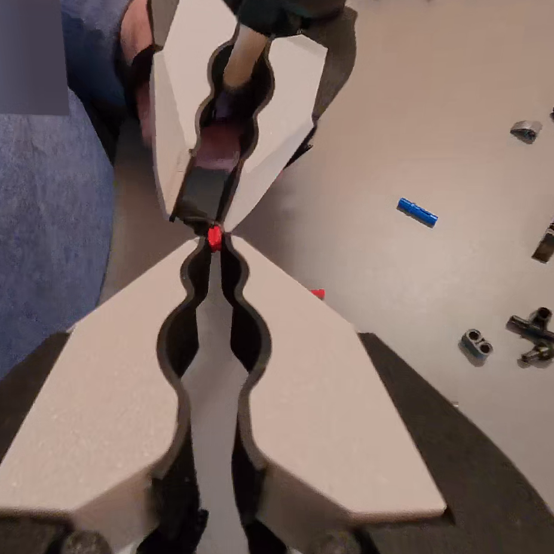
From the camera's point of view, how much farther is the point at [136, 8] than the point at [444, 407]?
About 19 centimetres.
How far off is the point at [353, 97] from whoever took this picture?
About 34 centimetres from the camera.
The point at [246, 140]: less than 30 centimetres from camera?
yes
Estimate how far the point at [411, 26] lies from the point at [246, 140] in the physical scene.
Estimated: 24 centimetres.
